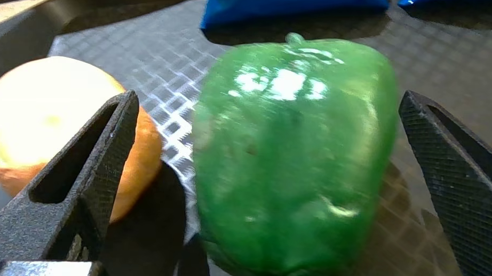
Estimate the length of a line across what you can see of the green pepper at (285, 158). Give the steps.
True span ≈ 6.1 cm
Edges: (194, 147), (383, 171)
Span in the image = √((383 − 194)² + (171 − 147)²) = 191 px
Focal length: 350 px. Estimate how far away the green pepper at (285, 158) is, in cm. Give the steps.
Distance from the camera = focal length × true span ÷ span in the image = 350 × 6.1 ÷ 191 = 11.2 cm
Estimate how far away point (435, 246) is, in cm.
14.9
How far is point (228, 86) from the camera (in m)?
0.119
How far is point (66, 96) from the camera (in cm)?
14.6
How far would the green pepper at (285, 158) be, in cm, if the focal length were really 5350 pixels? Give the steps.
Distance from the camera = focal length × true span ÷ span in the image = 5350 × 6.1 ÷ 191 = 170.9 cm
